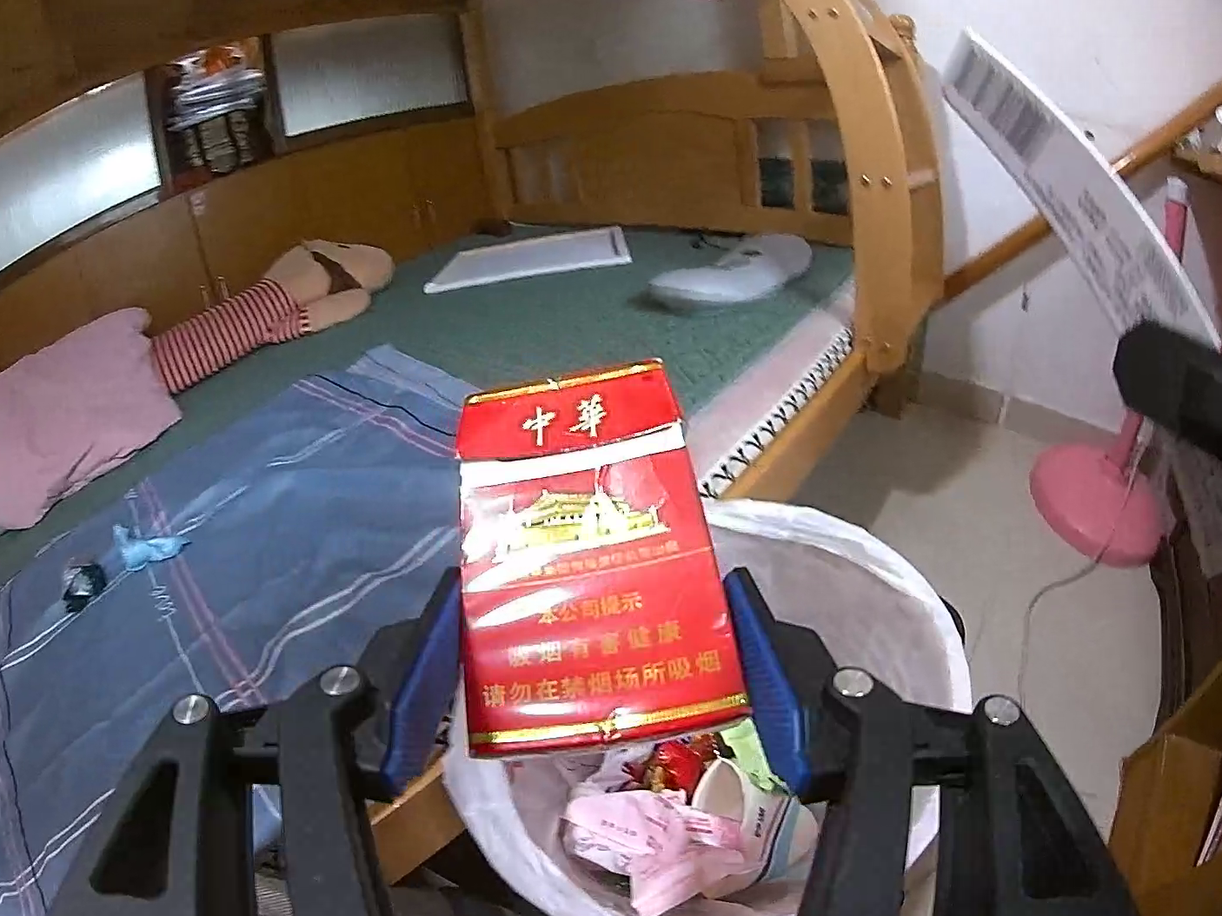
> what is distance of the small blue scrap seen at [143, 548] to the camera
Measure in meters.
It's about 0.457 m away.
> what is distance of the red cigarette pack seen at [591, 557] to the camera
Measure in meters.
It's about 0.111 m away.
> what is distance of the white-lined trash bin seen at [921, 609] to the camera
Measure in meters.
It's about 0.254 m away.
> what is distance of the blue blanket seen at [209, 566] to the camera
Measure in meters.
It's about 0.455 m away.
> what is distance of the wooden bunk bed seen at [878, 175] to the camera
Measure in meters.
It's about 0.599 m away.
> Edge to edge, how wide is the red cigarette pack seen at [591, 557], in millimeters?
54 mm wide.
